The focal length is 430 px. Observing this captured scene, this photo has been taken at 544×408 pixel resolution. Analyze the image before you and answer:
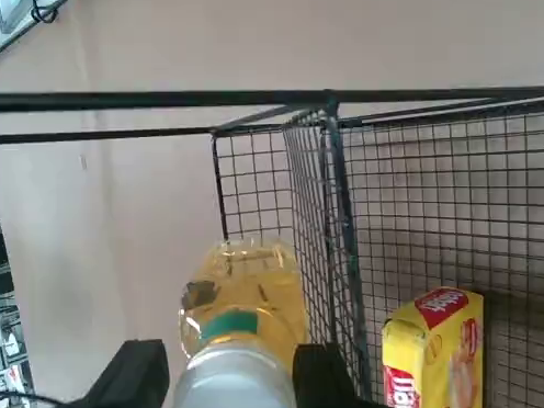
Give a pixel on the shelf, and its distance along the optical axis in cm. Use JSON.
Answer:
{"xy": [234, 99], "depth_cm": 11.7}

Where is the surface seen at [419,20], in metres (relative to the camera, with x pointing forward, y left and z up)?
(0.344, -0.116, 0.145)

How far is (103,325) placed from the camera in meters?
0.87

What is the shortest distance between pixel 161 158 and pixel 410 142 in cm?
38.3

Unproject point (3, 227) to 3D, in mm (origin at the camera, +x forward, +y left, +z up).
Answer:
(1286, 835, -73)

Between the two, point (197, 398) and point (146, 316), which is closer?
point (197, 398)

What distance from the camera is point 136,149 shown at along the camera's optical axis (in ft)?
2.19

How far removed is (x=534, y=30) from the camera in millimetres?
293

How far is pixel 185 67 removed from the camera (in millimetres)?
553

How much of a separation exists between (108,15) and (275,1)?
1.171ft

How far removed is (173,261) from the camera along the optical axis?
0.64 metres

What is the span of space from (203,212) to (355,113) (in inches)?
10.45

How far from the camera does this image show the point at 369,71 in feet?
1.25

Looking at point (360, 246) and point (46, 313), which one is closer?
point (360, 246)

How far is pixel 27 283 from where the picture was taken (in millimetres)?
1206

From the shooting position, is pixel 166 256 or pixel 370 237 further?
pixel 166 256

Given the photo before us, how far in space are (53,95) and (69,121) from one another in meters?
0.82

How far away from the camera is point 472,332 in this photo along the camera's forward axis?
31.6 cm
